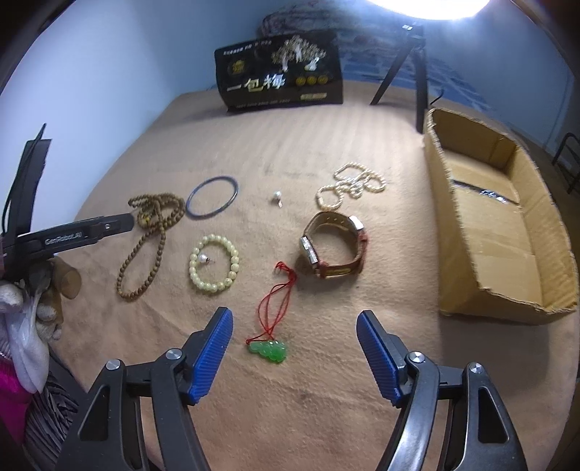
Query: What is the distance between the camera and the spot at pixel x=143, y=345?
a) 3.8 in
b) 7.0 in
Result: b)
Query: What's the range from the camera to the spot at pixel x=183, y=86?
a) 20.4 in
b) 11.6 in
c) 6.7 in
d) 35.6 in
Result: a)
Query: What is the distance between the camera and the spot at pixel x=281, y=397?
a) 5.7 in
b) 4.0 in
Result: a)
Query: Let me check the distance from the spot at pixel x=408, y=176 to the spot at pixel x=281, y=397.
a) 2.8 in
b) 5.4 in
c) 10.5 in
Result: c)
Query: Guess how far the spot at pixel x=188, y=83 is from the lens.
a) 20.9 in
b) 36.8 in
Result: a)
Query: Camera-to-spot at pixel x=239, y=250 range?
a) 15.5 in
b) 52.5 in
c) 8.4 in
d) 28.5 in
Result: c)
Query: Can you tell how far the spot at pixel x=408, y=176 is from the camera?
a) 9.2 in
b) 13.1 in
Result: a)
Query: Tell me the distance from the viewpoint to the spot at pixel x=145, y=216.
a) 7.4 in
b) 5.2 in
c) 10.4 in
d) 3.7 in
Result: c)
